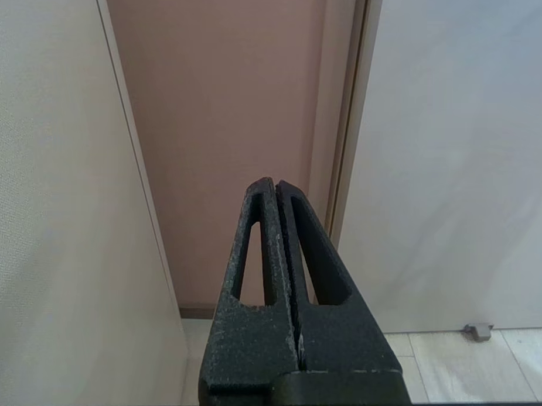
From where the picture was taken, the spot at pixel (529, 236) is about 65 cm away.
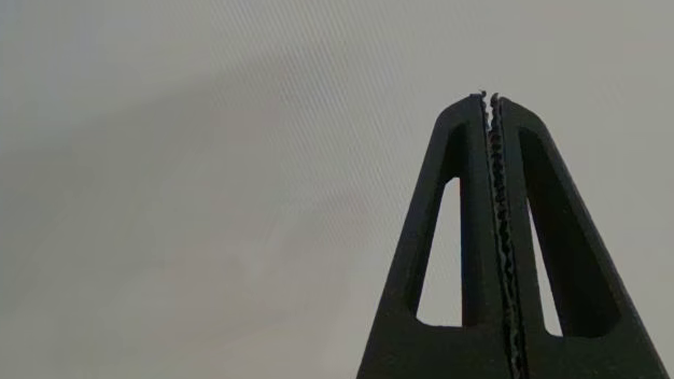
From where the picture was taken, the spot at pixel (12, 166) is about 23 cm away.
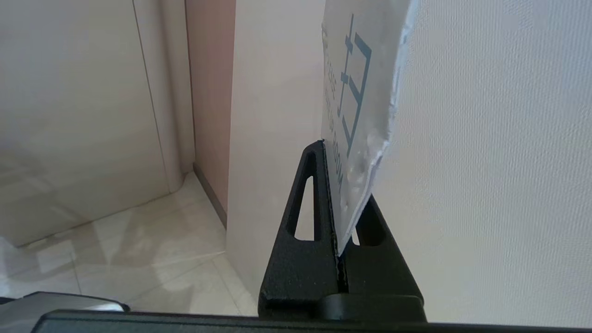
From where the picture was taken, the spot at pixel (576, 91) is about 13 cm away.
